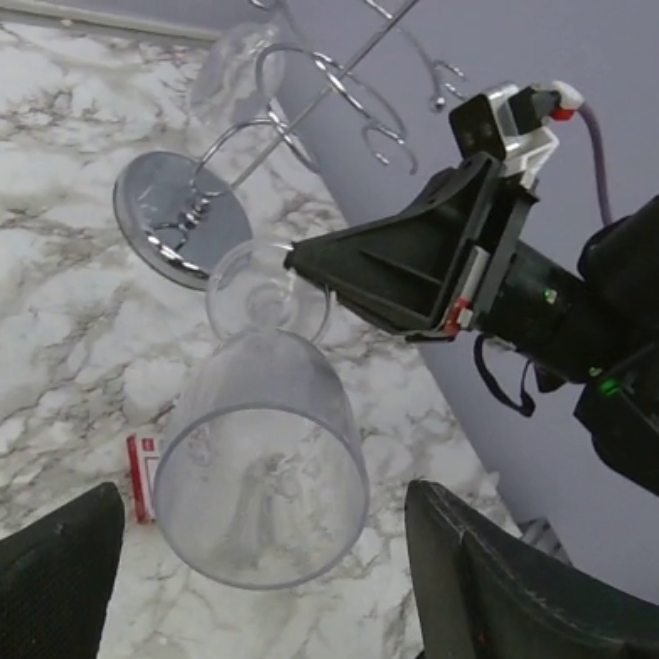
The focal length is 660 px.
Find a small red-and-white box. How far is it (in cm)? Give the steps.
Pixel: (145, 447)
Edges: (144, 435), (144, 523)
Span in pixels = 523 − 435 = 88 px
Physical span ≈ 6.7 cm
Distance from the camera = focal length × physical span / span in pixels = 660 × 6.7 / 88 = 50.2 cm
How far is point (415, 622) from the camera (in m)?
0.640
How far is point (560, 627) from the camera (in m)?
0.067
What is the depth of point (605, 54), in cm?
65.3
